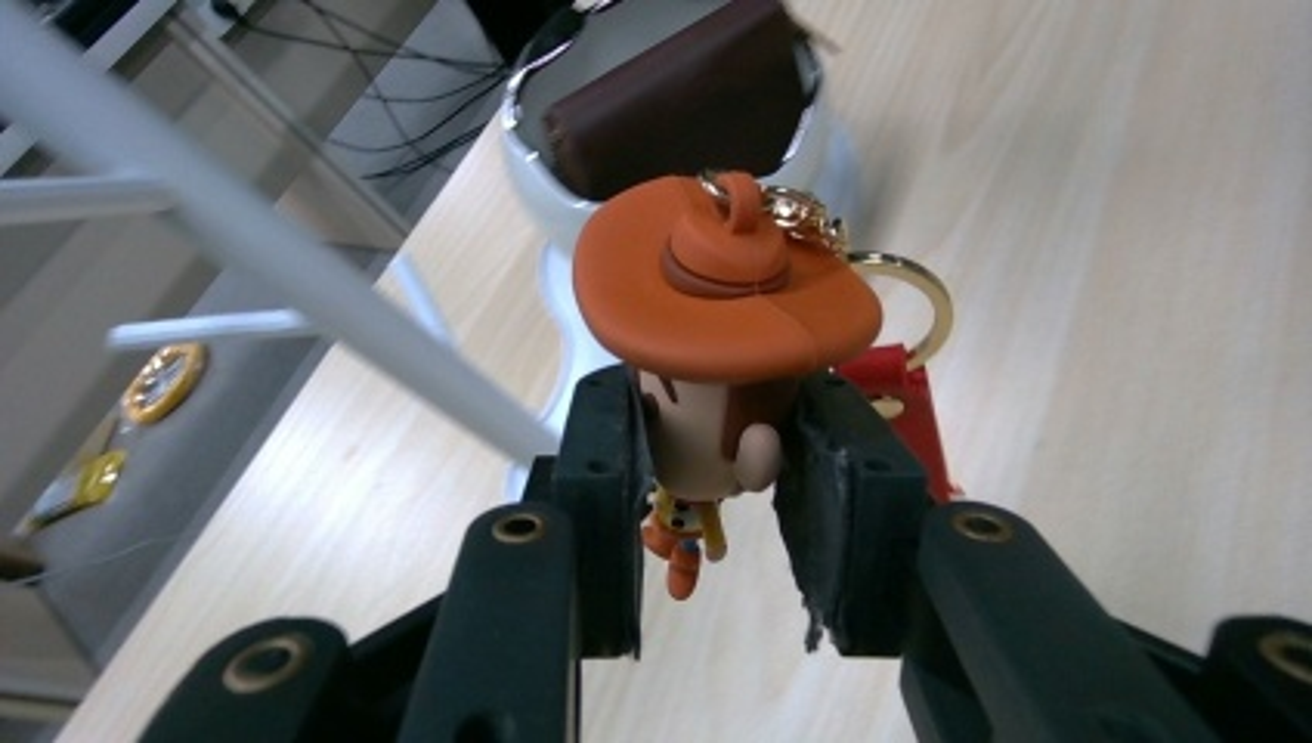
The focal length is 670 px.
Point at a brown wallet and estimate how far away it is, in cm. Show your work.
Position in the image: (694, 109)
Opposite edges: (544, 119), (798, 80)
Size in the image = sqrt((798 - 544)^2 + (119 - 80)^2) = 257 px
True size: about 9.8 cm
Distance = focal length * true size / size in the image = 670 * 9.8 / 257 = 25.5 cm
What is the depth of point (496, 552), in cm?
6.5
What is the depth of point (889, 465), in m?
0.074
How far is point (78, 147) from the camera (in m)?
0.134
